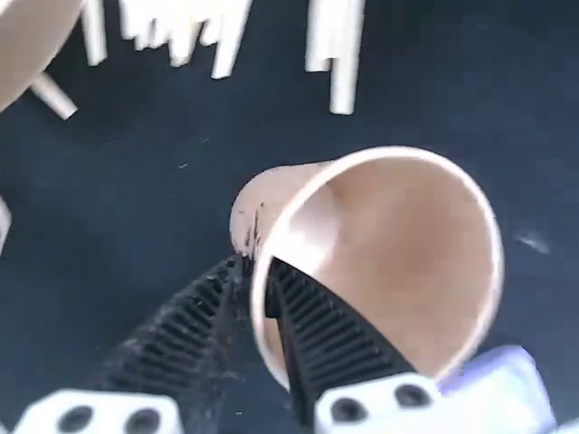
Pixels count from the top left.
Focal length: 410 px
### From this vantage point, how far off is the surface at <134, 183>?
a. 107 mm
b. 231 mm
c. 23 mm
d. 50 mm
b

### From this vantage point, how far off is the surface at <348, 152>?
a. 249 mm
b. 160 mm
a

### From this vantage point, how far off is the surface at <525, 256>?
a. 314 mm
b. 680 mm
a

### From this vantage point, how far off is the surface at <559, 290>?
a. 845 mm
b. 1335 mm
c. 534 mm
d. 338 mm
d

